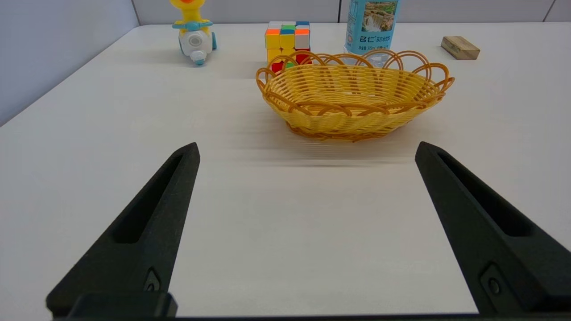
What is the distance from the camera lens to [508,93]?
0.354m

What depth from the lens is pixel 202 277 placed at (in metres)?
0.181

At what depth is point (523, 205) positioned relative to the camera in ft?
0.724

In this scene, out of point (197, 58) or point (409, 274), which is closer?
point (409, 274)

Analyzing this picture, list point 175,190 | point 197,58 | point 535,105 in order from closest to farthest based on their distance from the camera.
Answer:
point 175,190 → point 535,105 → point 197,58

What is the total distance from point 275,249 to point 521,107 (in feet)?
1.091

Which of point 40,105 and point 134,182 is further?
point 40,105

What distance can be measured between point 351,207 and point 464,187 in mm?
132

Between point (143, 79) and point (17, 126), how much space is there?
0.492 feet

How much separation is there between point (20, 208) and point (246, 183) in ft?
0.586

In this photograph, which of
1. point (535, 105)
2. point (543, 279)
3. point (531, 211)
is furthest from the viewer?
point (535, 105)

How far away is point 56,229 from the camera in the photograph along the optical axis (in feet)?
0.690

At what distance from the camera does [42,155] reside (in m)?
0.276

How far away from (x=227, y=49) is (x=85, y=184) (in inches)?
12.86

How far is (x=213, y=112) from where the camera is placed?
33.1cm

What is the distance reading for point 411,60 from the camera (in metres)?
0.435

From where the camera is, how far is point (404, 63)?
42.7 centimetres

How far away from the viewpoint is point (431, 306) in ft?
0.543

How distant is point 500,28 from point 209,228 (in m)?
0.646

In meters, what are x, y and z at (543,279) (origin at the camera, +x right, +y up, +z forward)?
(0.056, -0.025, 0.063)

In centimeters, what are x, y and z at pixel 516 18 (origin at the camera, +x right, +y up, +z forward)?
(45.1, 29.1, 56.8)

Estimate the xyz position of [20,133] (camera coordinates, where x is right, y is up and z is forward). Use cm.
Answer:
(-28.9, 3.4, 30.5)

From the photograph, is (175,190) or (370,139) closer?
(175,190)
